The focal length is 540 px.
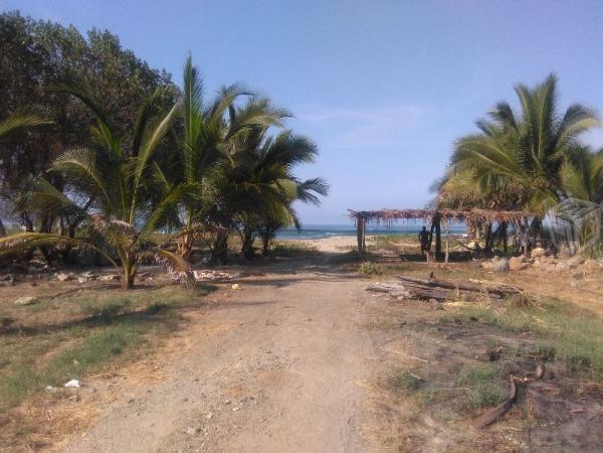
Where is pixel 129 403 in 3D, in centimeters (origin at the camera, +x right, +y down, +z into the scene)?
(-158, 162, 491)

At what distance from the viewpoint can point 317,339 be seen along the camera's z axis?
7160 millimetres

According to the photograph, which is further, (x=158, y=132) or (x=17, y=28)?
(x=17, y=28)

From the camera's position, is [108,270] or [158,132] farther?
[108,270]

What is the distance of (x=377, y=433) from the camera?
4375mm

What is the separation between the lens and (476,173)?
19281mm

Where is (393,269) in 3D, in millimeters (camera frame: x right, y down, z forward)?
(2701, 1254, 15727)

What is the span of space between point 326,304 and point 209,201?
4484 millimetres

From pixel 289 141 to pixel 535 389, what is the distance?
13158mm

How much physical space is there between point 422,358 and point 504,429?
1837mm

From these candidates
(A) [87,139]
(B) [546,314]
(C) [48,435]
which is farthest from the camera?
(A) [87,139]

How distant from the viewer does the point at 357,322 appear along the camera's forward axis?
325 inches

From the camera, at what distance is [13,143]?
583 inches

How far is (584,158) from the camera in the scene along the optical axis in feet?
55.6

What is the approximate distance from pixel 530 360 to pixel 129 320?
5490 mm

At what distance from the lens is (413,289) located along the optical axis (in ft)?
34.6

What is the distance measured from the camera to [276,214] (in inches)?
608

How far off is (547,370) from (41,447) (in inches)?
198

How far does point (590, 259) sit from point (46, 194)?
14155 millimetres

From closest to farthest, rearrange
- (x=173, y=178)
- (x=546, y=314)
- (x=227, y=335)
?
(x=227, y=335) → (x=546, y=314) → (x=173, y=178)

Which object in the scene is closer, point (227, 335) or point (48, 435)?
point (48, 435)

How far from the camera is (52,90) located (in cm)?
1200

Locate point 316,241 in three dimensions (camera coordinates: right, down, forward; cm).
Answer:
(115, 115, 4244)
